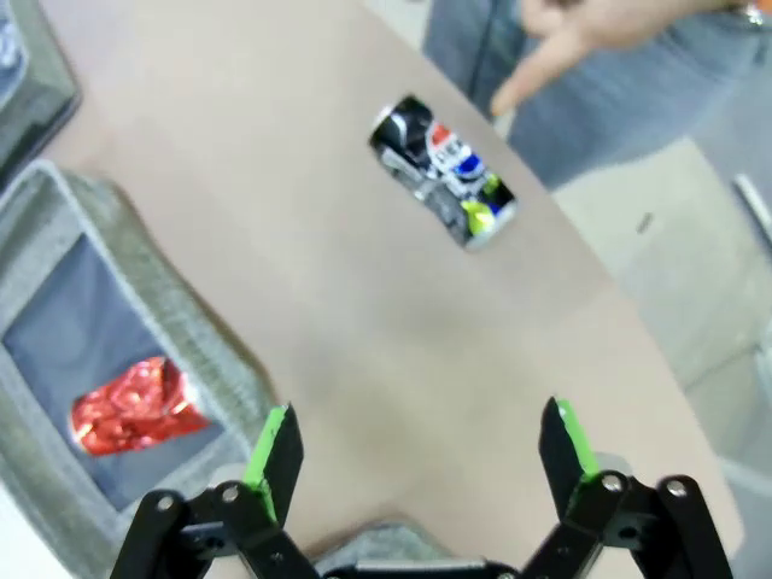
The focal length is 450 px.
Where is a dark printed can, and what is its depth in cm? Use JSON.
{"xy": [425, 156], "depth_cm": 28.8}
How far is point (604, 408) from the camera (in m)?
0.329
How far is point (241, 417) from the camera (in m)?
0.261
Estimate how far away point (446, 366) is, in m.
0.328
